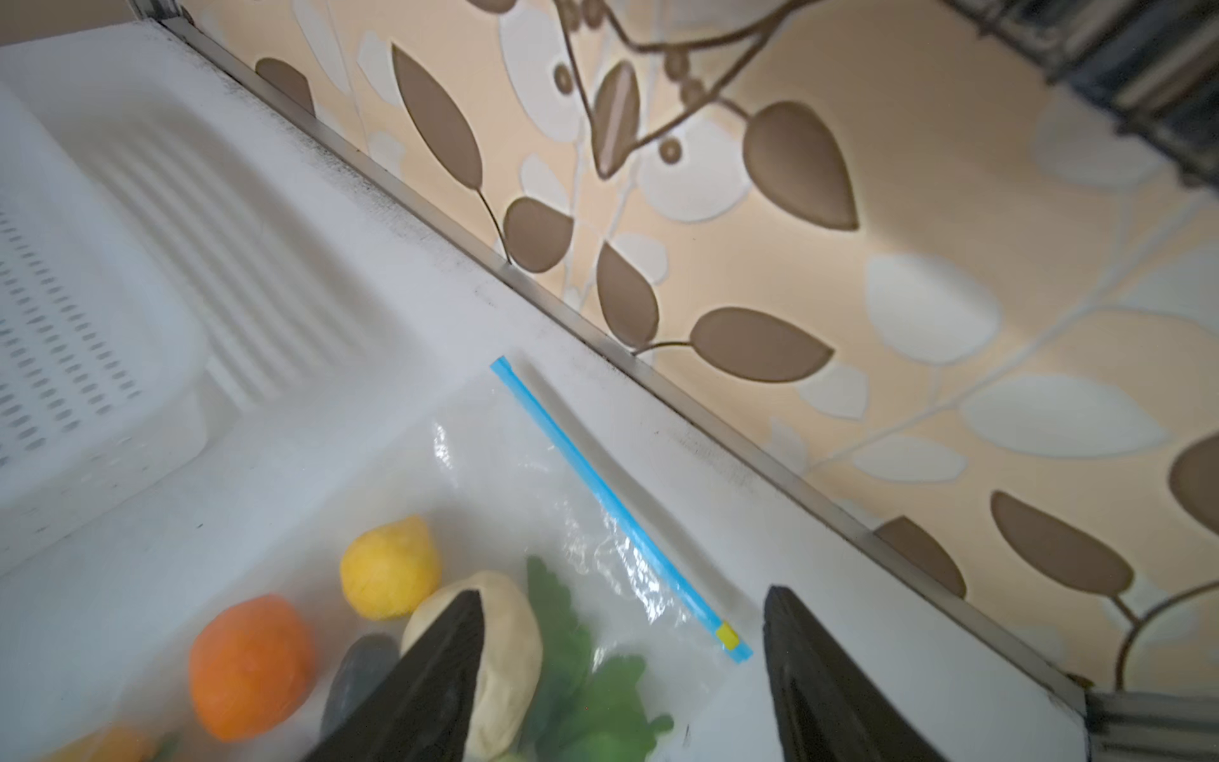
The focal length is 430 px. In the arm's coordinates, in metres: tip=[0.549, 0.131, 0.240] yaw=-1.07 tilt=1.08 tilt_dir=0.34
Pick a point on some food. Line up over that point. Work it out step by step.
Food: pixel (251, 652)
Spot straight below the gripper: (529, 651)
Offset right in the picture: about -0.133 m
Offset up in the picture: about -0.001 m
Picture right, in the arm's axes = (cos(yaw), sin(yaw)) = (cos(-1.07), sin(-1.07)) = (0.480, -0.877)
Picture up, in the arm's axes = (-sin(yaw), cos(yaw)) = (0.877, 0.480)
Move = offset right * picture right + offset up * picture up = -0.133 * (0.480, -0.877) + (-0.001) * (0.877, 0.480) = (-0.065, 0.116) m
Goal = tip + move = (0.549, 0.131) + (-0.065, 0.116) = (0.484, 0.247) m
Distance to move = sqrt((-0.065)^2 + 0.116^2) = 0.133 m
Lined up before the move (within 0.02 m)? 0.133 >= 0.02, so no
